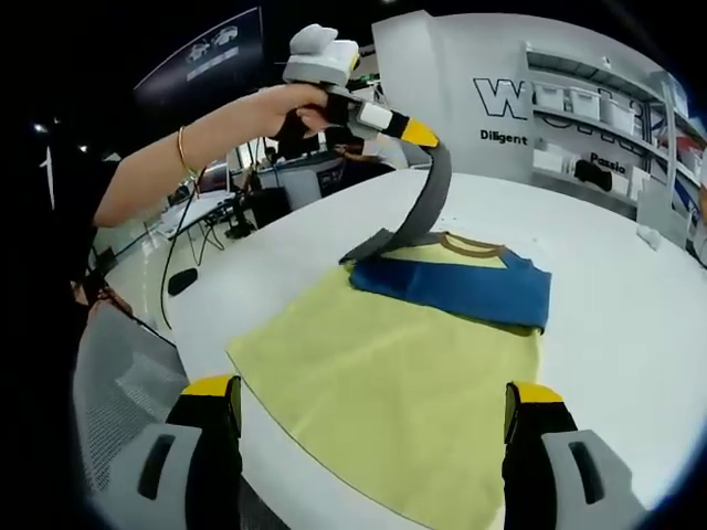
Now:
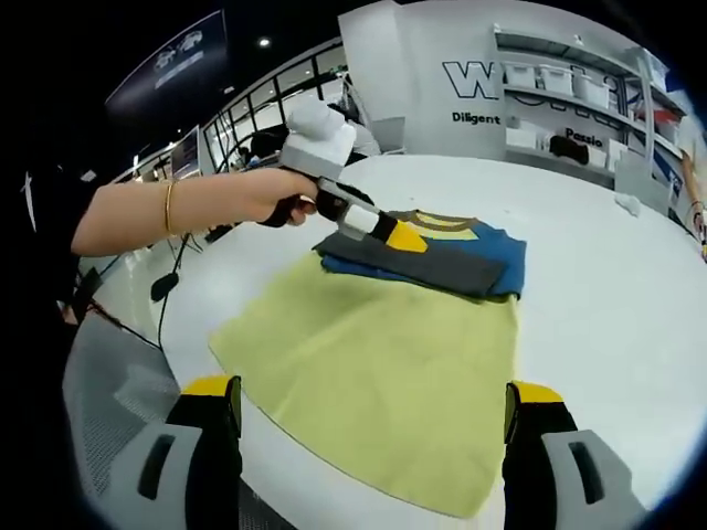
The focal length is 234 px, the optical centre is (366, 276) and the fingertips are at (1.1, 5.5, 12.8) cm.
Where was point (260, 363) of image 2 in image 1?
[281, 377]
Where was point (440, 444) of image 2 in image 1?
[454, 470]
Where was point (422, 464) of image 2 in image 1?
[436, 488]
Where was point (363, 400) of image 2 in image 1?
[384, 423]
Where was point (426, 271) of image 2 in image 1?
[453, 297]
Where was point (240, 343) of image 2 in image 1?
[260, 353]
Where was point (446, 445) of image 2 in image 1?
[460, 471]
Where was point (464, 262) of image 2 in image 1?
[491, 290]
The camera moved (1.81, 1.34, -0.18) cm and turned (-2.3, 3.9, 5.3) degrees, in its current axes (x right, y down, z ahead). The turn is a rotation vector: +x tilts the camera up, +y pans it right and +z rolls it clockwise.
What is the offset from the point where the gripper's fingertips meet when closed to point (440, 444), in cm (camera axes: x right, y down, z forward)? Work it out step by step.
In image 1: (454, 470)
Lens distortion: too large to triangulate
Estimated depth ≈ 14.7 cm
Right of the camera ≈ 6.0 cm
Down from the camera ≈ 13.7 cm
From the fingertips = (right, down, depth) − fingertips = (6.0, 13.7, 14.7) − (1.1, 5.5, 12.8) = (4.9, 8.2, 1.9) cm
Between the fingers? no
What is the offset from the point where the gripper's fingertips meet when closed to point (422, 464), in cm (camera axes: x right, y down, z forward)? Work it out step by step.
In image 1: (436, 488)
Lens distortion: too large to triangulate
Estimated depth ≈ 13.6 cm
Right of the camera ≈ 4.5 cm
Down from the camera ≈ 14.9 cm
From the fingertips = (right, down, depth) − fingertips = (4.5, 14.9, 13.6) − (1.1, 5.5, 12.8) = (3.4, 9.4, 0.8) cm
Between the fingers? no
